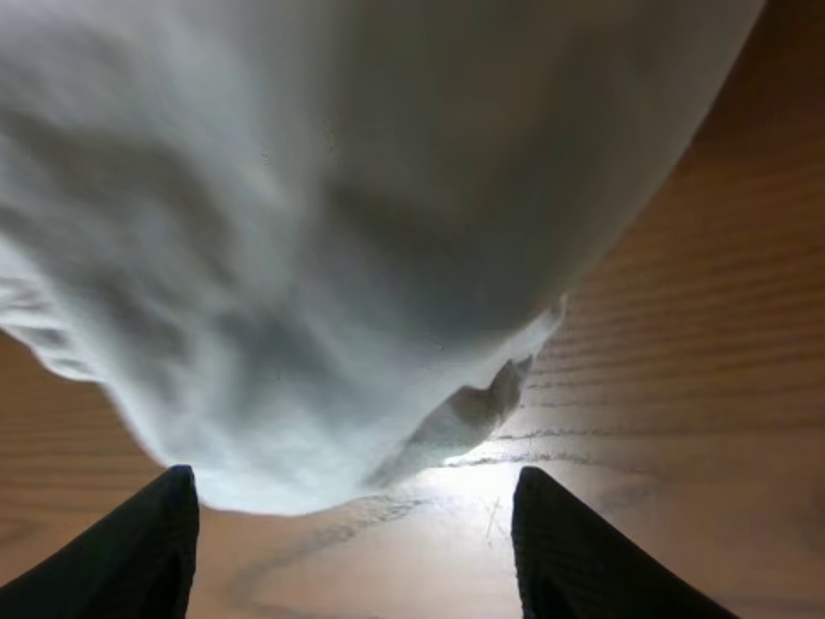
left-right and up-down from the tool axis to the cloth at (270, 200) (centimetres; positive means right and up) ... (-1.6, 4.6)
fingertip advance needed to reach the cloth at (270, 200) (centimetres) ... 3.0
